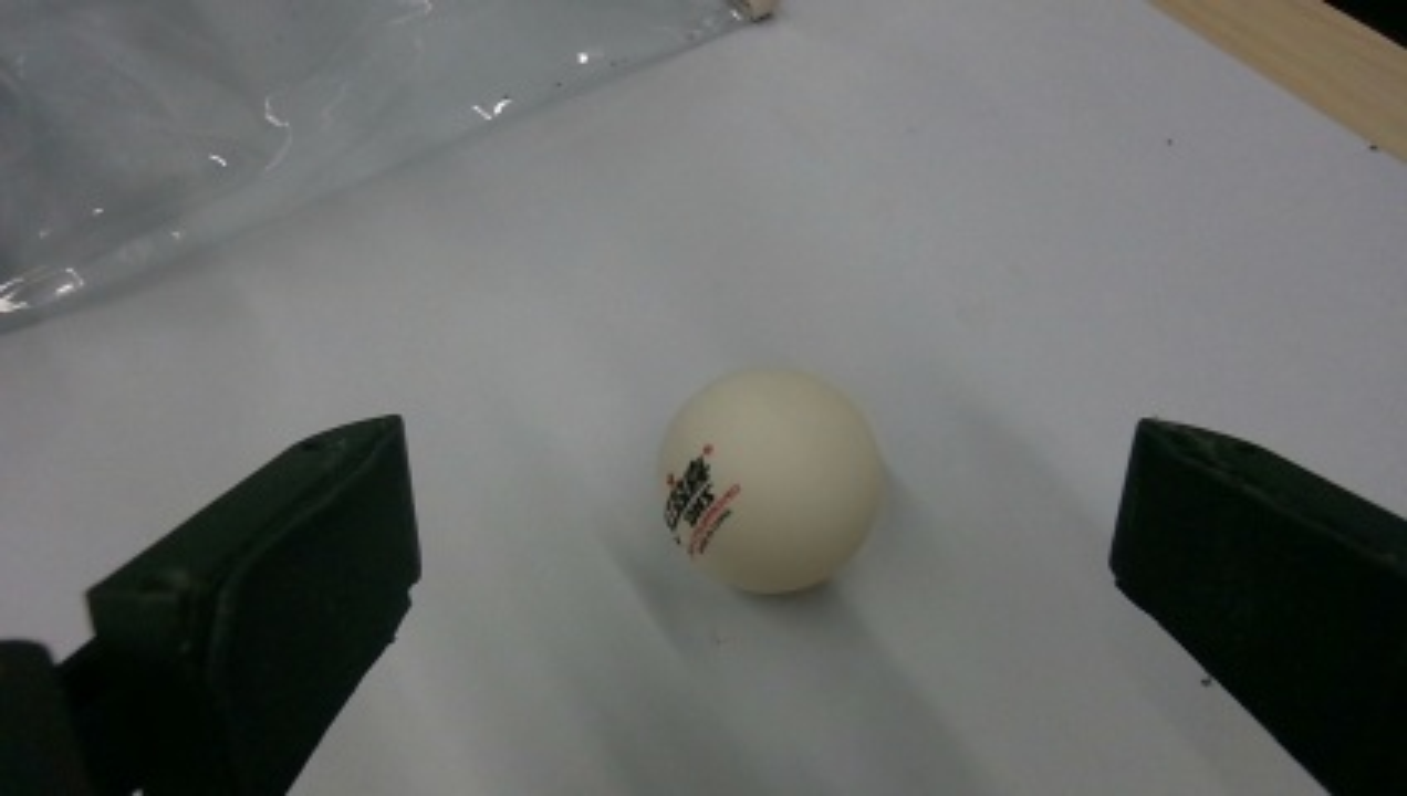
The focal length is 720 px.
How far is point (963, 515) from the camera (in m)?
0.147
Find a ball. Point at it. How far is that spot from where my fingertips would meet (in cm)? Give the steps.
Where the fingertips would meet: at (759, 439), depth: about 11.2 cm
Ball: at (768, 482), depth: about 11.1 cm
Ahead = object depth - fingertip depth = 11.1 - 11.2 = -0.1 cm
Right of the fingertips: about 0.1 cm
Down from the fingertips: about 0.7 cm
Total distance = sqrt(ahead^2 + right^2 + down^2) = sqrt((-0.1)^2 + 0.1^2 + 0.7^2) = 0.7 cm
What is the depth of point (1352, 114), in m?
0.242
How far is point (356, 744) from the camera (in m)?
0.123
